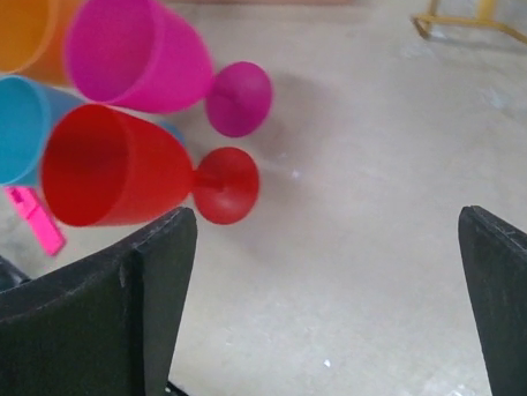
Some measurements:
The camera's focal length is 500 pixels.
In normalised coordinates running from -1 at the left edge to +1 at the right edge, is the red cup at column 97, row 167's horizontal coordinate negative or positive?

negative

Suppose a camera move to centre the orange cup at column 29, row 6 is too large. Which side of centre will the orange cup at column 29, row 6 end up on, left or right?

right

